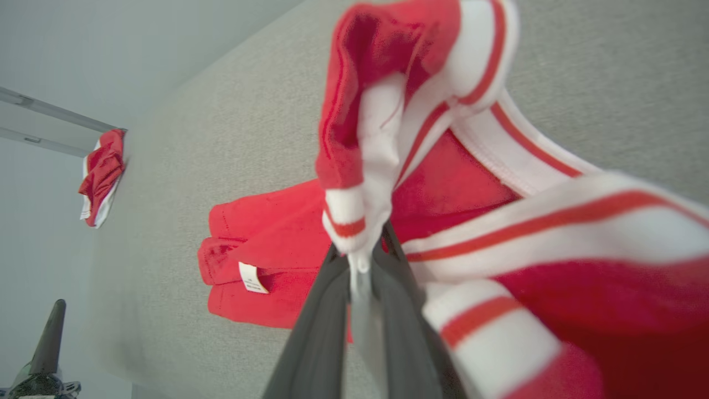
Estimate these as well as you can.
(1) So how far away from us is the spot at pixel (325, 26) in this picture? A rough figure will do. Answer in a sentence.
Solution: I'd estimate 29 centimetres.
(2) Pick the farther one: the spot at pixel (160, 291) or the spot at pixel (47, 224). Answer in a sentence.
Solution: That would be the spot at pixel (47, 224).
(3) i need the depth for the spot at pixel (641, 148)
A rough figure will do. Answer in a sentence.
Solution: I'd say 14 centimetres.
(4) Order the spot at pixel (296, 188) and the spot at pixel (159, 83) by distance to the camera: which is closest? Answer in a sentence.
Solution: I'd say the spot at pixel (296, 188).
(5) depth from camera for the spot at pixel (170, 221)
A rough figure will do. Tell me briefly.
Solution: Approximately 37 centimetres.
